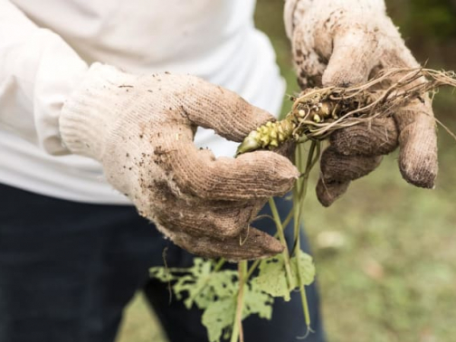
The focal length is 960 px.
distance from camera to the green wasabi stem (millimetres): 779
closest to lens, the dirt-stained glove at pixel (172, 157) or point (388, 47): dirt-stained glove at pixel (172, 157)
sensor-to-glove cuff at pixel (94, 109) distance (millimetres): 752
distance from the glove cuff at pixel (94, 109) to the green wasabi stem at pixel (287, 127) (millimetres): 156
